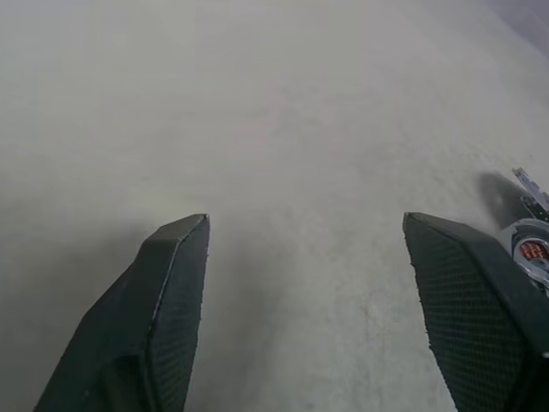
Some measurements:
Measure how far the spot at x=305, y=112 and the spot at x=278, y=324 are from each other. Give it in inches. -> 4.2 inches.
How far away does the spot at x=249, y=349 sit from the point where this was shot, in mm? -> 112 millimetres.
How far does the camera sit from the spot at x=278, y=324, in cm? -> 12.2 centimetres.
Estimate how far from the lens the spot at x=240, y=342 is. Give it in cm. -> 11.2 centimetres.
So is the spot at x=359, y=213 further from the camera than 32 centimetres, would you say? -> Nope.
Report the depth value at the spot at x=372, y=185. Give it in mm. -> 186 millimetres.
